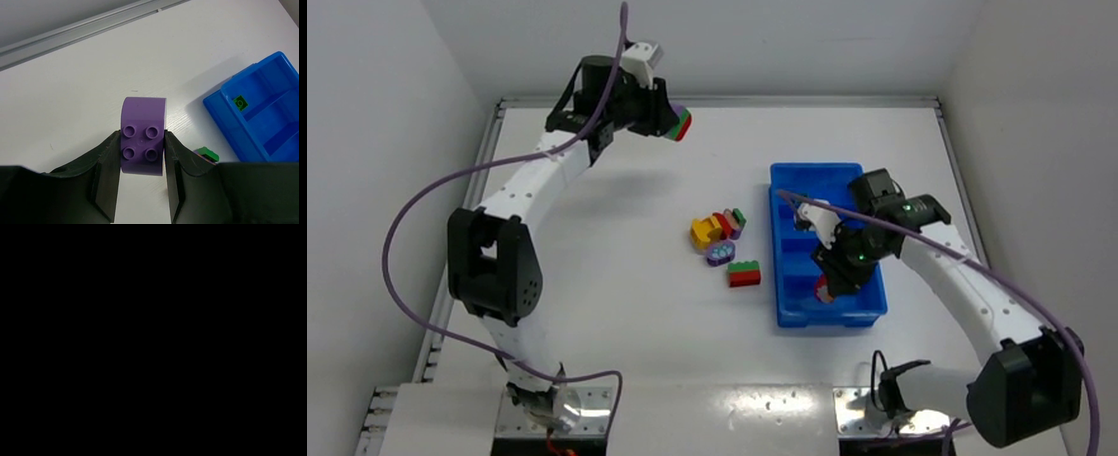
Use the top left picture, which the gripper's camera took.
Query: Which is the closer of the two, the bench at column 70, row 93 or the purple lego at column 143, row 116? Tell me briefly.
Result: The purple lego is closest.
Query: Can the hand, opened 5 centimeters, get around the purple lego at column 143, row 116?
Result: yep
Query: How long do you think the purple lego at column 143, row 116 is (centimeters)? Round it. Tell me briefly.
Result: Best guess, 6 centimeters.
